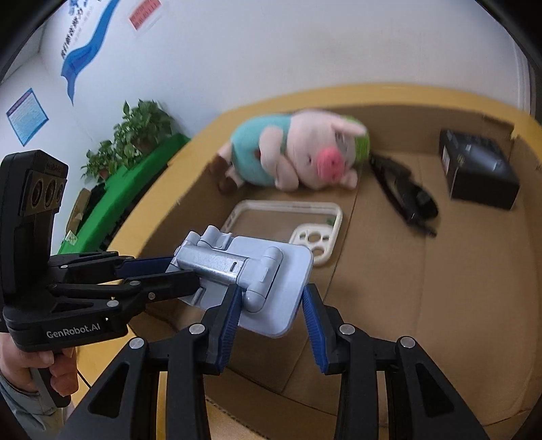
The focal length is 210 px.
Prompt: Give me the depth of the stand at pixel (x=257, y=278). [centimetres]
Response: 11.7 cm

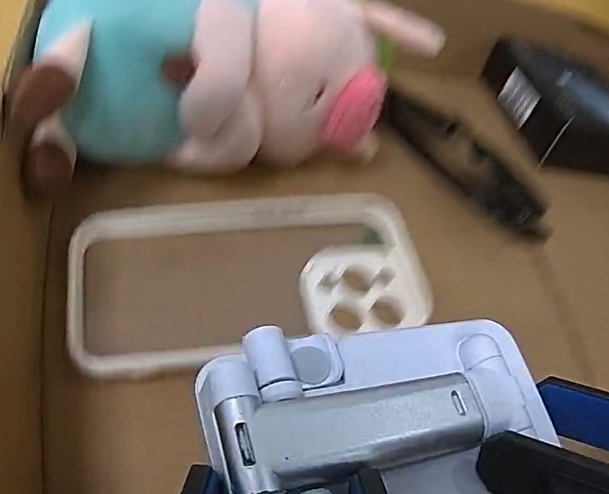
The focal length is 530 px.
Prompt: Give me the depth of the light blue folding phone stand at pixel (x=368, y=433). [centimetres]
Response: 11.7 cm

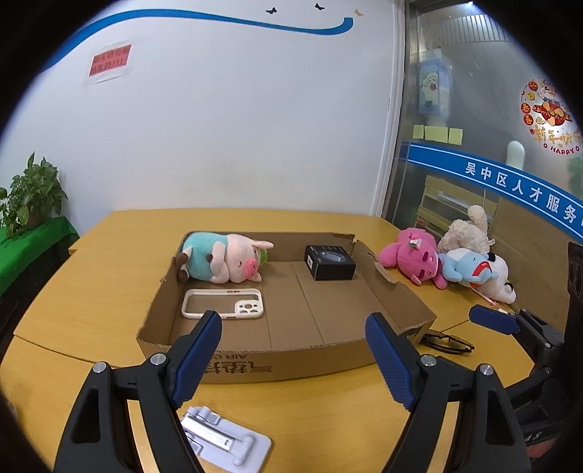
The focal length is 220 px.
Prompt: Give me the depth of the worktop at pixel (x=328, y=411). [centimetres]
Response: 24.1 cm

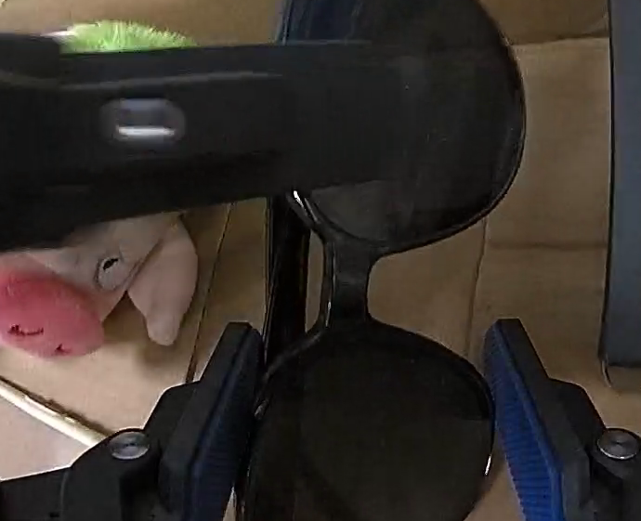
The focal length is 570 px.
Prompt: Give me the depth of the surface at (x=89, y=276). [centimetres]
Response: 15.6 cm

